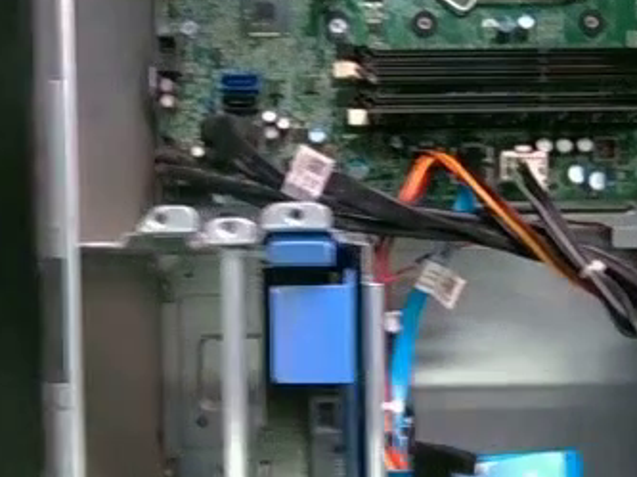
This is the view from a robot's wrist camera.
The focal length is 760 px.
Question: Answer this for the image: the spot at (559,408) closer to the camera than the spot at (329,353)?
a. Yes
b. No
Answer: b

Question: The spot at (440,408) from the spot at (132,117), distance?
a. 0.343 m
b. 0.058 m
c. 0.189 m
d. 0.104 m
Answer: c

Question: Which is further off, the spot at (90,154) or the spot at (440,408)?
a. the spot at (440,408)
b. the spot at (90,154)
Answer: a

Question: How far is the spot at (132,117) from me, looking through this camera?
a. 0.150 m
b. 0.318 m
c. 0.678 m
Answer: b

Question: Estimate the real-world distance between the spot at (530,278) and the spot at (90,154).
a. 0.096 m
b. 0.203 m
Answer: b

